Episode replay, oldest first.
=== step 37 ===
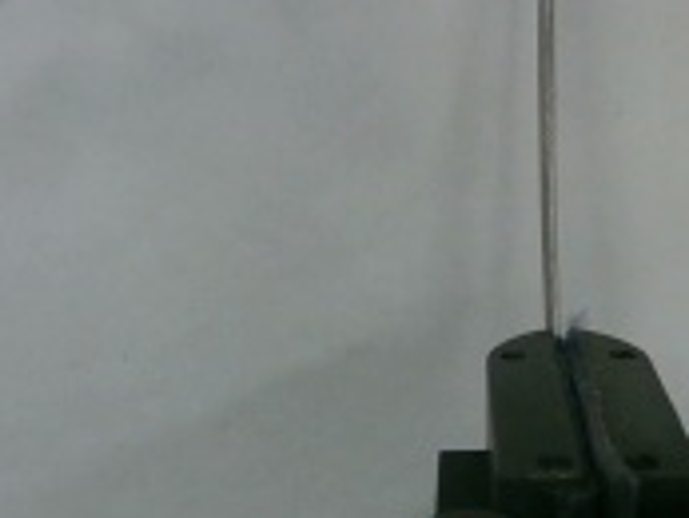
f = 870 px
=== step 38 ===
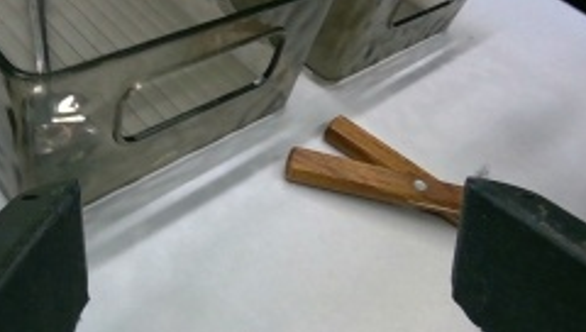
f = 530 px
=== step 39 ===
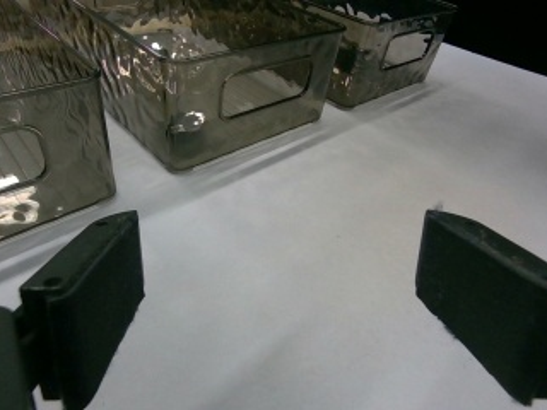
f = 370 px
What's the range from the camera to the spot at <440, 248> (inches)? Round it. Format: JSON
{"value_in": 4}
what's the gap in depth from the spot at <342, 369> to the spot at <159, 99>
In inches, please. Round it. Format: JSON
{"value_in": 2}
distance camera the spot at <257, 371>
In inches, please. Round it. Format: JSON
{"value_in": 6}
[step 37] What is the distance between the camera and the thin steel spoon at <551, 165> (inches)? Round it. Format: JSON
{"value_in": 5}
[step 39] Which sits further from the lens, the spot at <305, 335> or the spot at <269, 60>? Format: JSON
{"value": "spot at <269, 60>"}
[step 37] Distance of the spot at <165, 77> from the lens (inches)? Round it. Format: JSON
{"value_in": 6}
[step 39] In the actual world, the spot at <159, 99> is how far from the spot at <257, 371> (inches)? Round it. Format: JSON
{"value_in": 6}
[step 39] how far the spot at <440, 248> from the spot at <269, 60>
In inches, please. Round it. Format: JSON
{"value_in": 7}
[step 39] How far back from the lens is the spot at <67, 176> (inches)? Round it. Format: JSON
{"value_in": 7}
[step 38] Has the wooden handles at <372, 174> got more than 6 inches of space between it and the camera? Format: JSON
{"value": true}
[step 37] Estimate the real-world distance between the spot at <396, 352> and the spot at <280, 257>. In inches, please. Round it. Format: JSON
{"value_in": 1}
